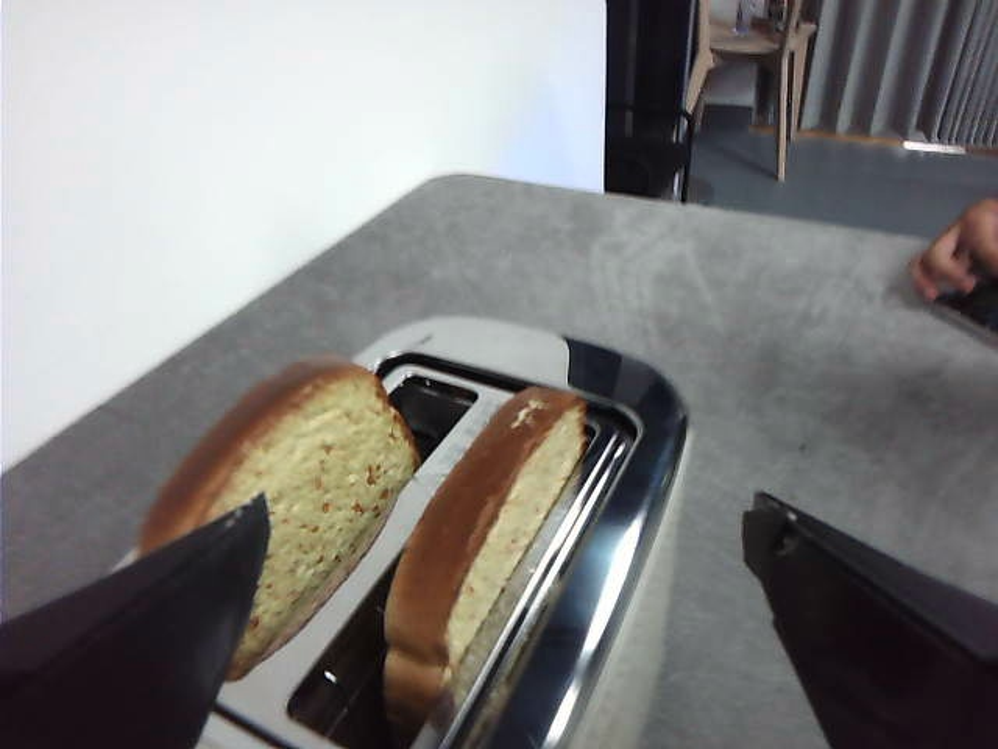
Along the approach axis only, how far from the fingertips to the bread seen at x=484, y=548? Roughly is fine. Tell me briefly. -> Approx. 5 centimetres.
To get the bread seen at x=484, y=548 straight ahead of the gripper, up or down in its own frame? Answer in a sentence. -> The gripper should go down.
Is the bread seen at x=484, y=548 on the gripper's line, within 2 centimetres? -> No
